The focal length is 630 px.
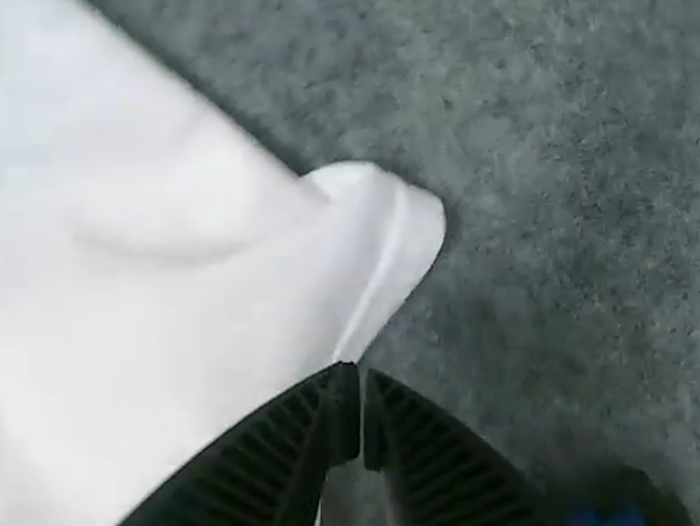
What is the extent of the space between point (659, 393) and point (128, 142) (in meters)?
0.192

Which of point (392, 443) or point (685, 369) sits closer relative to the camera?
point (392, 443)

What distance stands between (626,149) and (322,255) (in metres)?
0.107

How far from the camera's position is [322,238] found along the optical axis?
7.27 inches

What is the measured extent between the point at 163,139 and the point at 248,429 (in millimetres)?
97

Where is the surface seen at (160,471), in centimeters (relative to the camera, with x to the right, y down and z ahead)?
(-5.4, 6.0, 18.7)

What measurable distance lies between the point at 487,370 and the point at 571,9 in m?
0.117

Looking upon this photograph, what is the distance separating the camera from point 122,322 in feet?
0.591

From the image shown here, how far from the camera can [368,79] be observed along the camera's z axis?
185 mm

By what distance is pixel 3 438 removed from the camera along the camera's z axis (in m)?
0.178

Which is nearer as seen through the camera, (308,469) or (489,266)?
(308,469)

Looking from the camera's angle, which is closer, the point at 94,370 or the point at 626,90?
the point at 94,370

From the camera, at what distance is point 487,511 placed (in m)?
0.089

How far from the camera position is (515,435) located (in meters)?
0.209

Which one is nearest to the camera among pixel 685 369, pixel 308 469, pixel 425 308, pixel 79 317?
pixel 308 469

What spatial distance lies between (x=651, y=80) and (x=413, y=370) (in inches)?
4.83

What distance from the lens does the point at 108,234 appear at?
0.176 metres

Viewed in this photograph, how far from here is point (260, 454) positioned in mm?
102

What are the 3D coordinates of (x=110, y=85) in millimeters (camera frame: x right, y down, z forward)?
(-62, -46, 172)

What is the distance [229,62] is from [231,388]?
0.090 metres

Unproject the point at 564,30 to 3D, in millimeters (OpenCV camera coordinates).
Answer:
(67, -72, 195)

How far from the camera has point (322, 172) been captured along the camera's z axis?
185mm

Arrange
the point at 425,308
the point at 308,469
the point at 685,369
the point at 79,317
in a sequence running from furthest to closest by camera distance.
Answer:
the point at 685,369 → the point at 425,308 → the point at 79,317 → the point at 308,469
